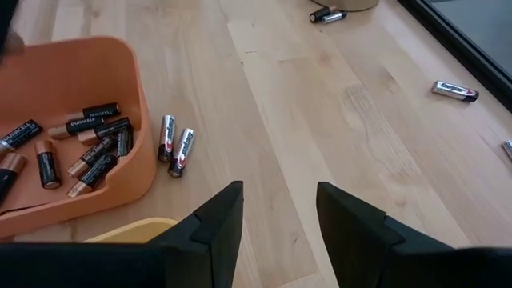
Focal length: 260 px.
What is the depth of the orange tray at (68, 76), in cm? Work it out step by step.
Actual span ≈ 15.1 cm
Opposite edges: (53, 43), (81, 215)
Apparent span = √((81 - 53)² + (215 - 43)²) = 174 px
Depth = focal length · actual span / apparent span = 260 · 15.1 / 174 = 22.6 cm
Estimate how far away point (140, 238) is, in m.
0.15
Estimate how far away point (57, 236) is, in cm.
21.3
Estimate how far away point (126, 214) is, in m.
0.23
